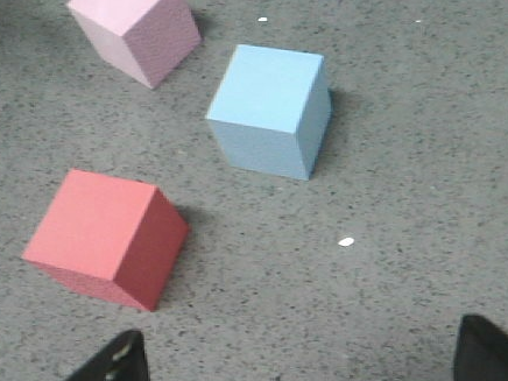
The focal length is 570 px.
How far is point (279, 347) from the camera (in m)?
0.344
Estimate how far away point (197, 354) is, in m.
0.350
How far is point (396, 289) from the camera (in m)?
0.350
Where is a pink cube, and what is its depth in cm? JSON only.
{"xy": [132, 12], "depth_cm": 41.0}
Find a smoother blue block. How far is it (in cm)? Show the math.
Position in the image: (269, 112)
Opposite edges: (258, 171), (280, 50)
Span in the image = sqrt((280 - 258)**2 + (171 - 50)**2) = 123 px
Physical span ~ 8.1 cm
Distance = focal length * physical span / span in the image = 570 * 8.1 / 123 = 37.5 cm
